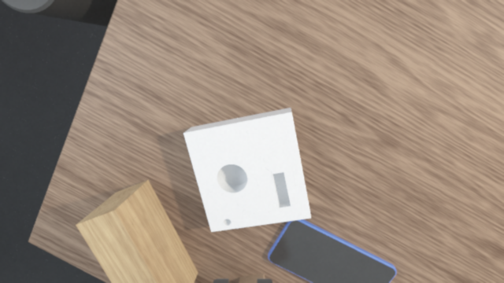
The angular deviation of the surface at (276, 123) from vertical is 90 degrees.
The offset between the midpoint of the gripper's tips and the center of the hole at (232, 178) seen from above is 7.2 centimeters.
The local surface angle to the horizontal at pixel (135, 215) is 90 degrees.
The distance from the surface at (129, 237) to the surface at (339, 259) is 26.1 centimeters.
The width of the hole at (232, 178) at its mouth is 3.7 centimeters.
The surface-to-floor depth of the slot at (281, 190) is 1.1 centimeters.
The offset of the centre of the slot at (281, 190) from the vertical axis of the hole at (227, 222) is 8.0 centimeters.
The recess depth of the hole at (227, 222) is 0.5 centimeters.
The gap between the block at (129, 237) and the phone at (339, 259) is 10.7 centimeters.
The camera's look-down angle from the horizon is 73 degrees.
